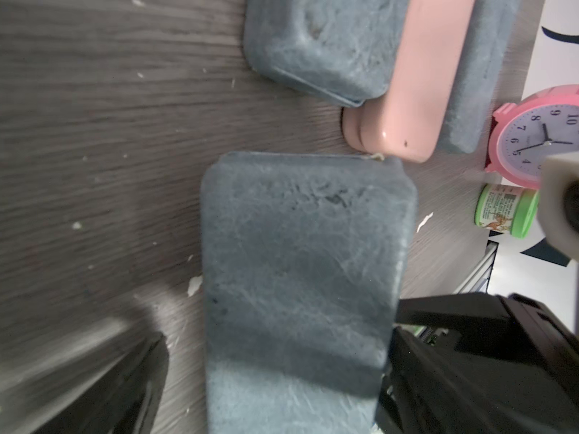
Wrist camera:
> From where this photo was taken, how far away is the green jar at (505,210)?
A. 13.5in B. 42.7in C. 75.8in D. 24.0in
A
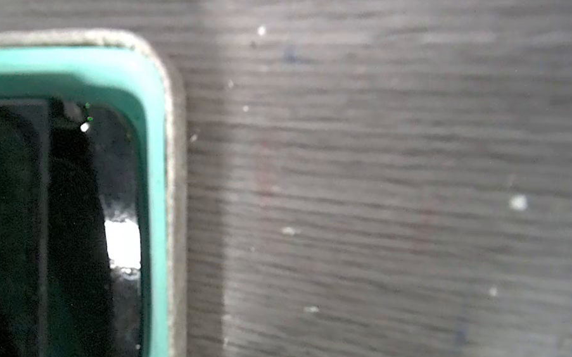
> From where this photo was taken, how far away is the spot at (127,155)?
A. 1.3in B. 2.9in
B
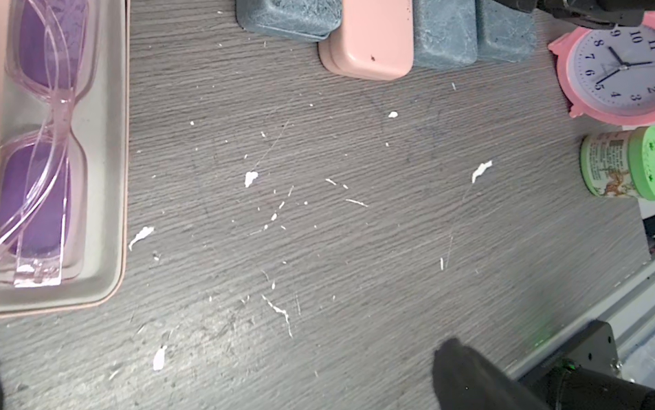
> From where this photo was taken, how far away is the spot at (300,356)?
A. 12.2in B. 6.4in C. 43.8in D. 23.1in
A
